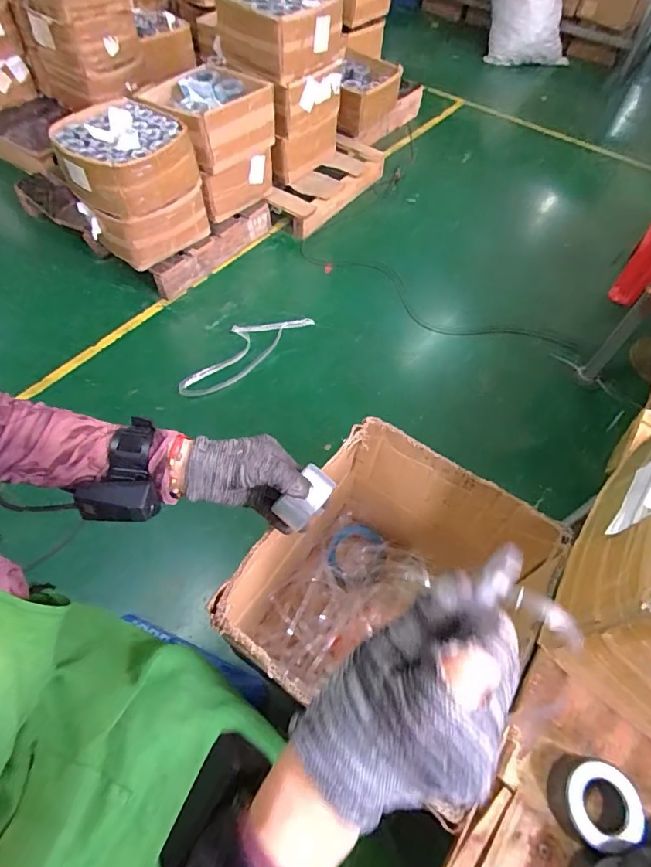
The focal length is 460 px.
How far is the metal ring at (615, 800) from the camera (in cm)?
38.8
